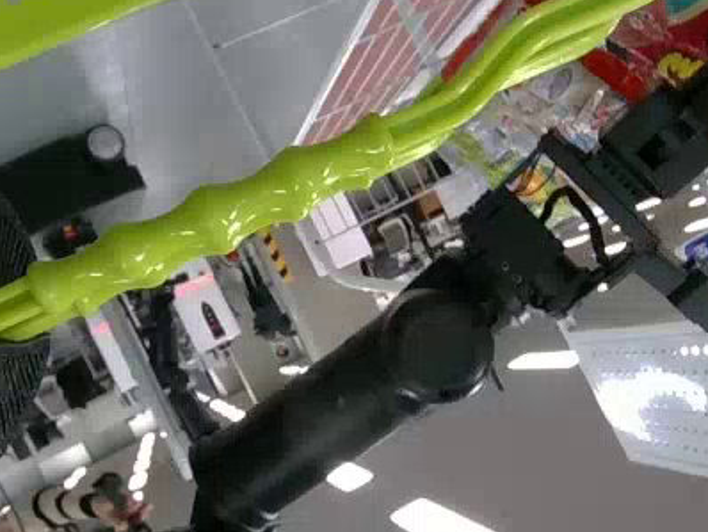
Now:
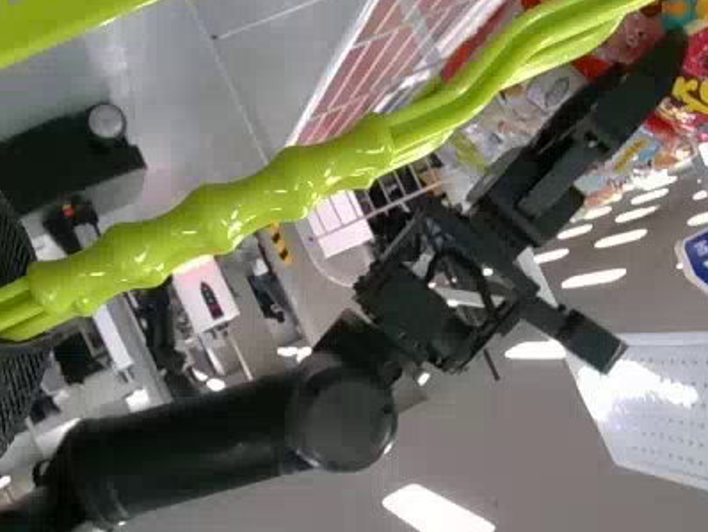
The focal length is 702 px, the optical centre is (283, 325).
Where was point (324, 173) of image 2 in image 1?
moved
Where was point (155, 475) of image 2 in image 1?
moved
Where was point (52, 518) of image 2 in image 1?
moved
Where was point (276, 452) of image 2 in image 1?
moved
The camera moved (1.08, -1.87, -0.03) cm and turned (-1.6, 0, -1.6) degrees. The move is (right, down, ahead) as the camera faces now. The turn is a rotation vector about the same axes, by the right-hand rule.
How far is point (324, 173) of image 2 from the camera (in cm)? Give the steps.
Same point in image 1: it moved, so can't triangulate
Depth by eye ≈ 16.2 cm
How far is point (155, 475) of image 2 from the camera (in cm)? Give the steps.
Same point in image 1: it moved, so can't triangulate
Depth by eye ≈ 47.6 cm
